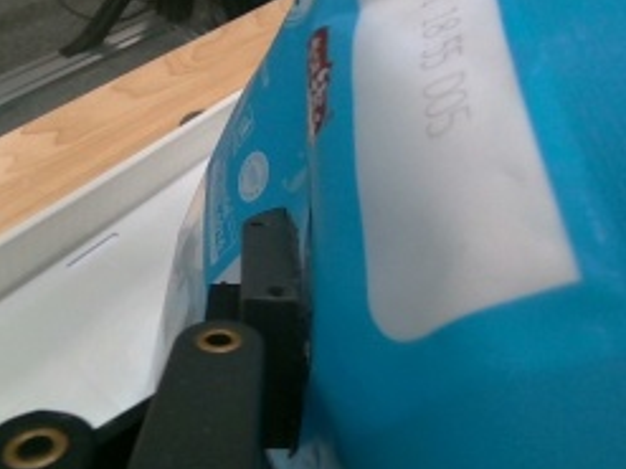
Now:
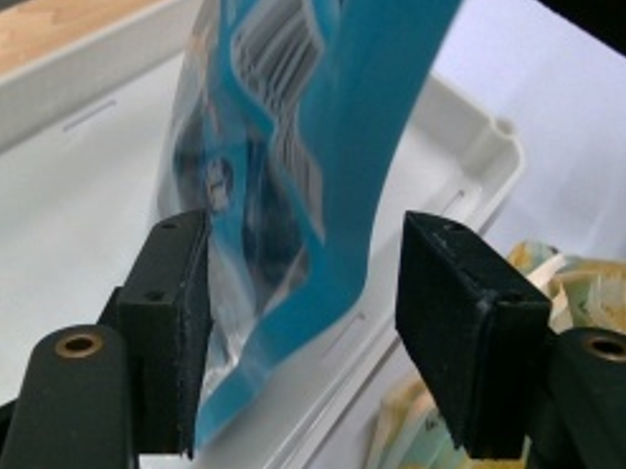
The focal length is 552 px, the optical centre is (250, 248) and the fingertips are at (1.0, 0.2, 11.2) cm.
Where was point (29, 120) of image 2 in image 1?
[35, 261]
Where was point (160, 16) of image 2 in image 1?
[160, 152]
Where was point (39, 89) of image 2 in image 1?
[45, 234]
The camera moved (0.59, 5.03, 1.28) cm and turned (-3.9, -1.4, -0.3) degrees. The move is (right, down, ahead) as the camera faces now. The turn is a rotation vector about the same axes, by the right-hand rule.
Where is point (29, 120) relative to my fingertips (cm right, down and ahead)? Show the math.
Match in image 1: (35, 261)
Lens distortion: small
Without the rotation = (35, 261) rotated by (3.9, 1.4, 0.3) degrees = (50, 222)
Shift in y = 222 - 120 = 102 px
Pixels from centre = 222 - 248 = -26 px
Depth = (focal length × move down - pixels from centre × move ahead) / shift = (552 × 5.03 - (-26) × 1.28) / 102 = (2776.56 - (-33.28)) / 102 = 2809.84 / 102 = 27.5 cm
Right of the camera = (x - centre x) × depth / focal length = (29 - 250) × 27.5 / 552 = -11.0 cm
Down from the camera = (y - centre y) × depth / focal length = (120 - 248) × 27.5 / 552 = -6.4 cm
From the fingertips = (right, down, depth) - fingertips = (-11.0, -6.4, 27.5) - (1.0, 0.2, 11.2) = (-12.0, -6.6, 16.3) cm
Between the fingers? no
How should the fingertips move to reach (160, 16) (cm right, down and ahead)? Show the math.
Match in image 1: (160, 152)
Lens distortion: small
Without the rotation = (160, 152) rotated by (3.9, 1.4, 0.3) degrees = (173, 113)
Shift in y = 113 - 16 = 97 px
Pixels from centre = 113 - 248 = -135 px
Depth = (focal length × move down - pixels from centre × move ahead) / shift = (552 × 5.03 - (-135) × 1.28) / 97 = (2776.56 - (-172.8)) / 97 = 2949.36 / 97 = 30.4 cm
Right of the camera = (x - centre x) × depth / focal length = (160 - 250) × 30.4 / 552 = -5.0 cm
Down from the camera = (y - centre y) × depth / focal length = (16 - 248) × 30.4 / 552 = -12.8 cm
From the fingertips = (right, down, depth) - fingertips = (-5.0, -12.8, 30.4) - (1.0, 0.2, 11.2) = (-6.0, -13.0, 19.2) cm
Between the fingers? no
